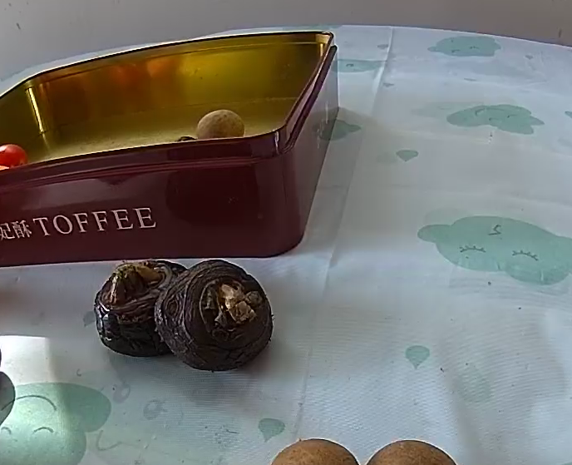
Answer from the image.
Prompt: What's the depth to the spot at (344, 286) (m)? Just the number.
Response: 0.184

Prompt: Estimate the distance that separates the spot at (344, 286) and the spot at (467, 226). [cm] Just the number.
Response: 6.4

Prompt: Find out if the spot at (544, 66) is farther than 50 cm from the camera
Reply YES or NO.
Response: NO

